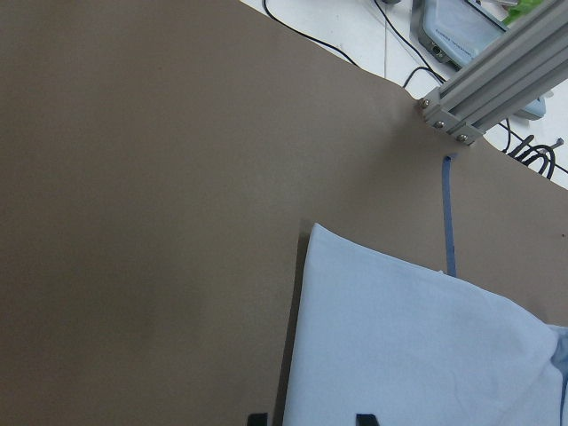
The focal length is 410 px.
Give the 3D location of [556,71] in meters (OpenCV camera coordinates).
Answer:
(0.233, -0.124, 0.352)

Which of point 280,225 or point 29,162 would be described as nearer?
point 29,162

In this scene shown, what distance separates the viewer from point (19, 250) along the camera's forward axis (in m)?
0.207

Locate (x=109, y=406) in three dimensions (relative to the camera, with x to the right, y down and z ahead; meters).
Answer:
(-0.085, 0.092, 0.199)

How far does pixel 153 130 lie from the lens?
272mm

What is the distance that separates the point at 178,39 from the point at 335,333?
0.801 ft

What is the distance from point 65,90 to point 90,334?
0.148m

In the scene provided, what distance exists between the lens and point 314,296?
27.9 cm

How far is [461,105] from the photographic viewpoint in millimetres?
400

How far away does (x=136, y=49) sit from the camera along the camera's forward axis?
0.955 ft

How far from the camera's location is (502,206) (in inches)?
17.14

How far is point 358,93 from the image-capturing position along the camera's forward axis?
39.4 centimetres

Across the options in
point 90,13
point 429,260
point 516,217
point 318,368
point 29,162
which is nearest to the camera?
point 29,162

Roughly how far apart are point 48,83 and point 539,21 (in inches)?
14.33

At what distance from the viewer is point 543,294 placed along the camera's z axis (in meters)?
0.410

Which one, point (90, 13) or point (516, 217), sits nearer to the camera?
point (90, 13)

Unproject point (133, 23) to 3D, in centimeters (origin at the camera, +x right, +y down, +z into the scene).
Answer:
(-10.9, -13.9, 29.8)

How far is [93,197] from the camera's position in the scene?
0.236 metres

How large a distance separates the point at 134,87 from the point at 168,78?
0.027 metres

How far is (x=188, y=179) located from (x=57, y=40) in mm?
122

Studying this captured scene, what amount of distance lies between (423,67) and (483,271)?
0.429m

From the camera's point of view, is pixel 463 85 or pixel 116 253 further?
pixel 463 85

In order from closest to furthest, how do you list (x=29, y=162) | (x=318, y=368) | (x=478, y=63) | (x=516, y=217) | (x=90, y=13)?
(x=29, y=162) → (x=318, y=368) → (x=90, y=13) → (x=478, y=63) → (x=516, y=217)
